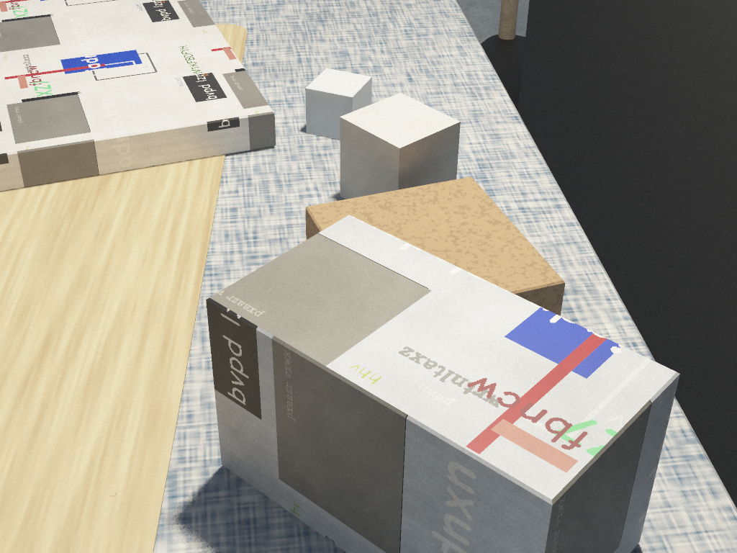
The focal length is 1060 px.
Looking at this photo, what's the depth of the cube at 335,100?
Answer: 55.9 cm
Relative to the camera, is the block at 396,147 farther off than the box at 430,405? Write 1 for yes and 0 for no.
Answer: 1
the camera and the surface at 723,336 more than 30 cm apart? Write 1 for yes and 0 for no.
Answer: 1
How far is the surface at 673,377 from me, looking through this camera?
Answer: 30.4 cm
